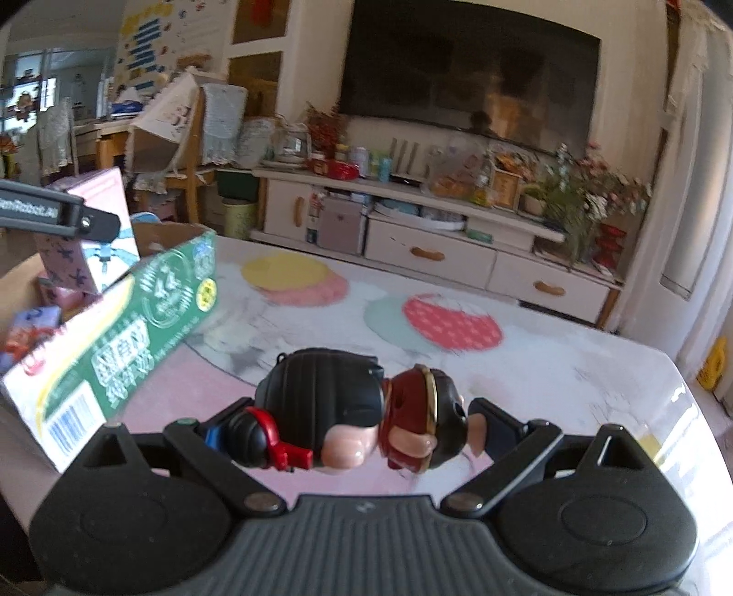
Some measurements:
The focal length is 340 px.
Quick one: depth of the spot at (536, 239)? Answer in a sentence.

I'd say 127.4 cm.

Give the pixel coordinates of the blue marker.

The camera can't see the blue marker from here.

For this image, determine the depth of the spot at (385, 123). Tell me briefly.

Estimated at 142.7 cm.

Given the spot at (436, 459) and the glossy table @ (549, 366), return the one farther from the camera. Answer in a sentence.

The glossy table @ (549, 366) lies farther out.

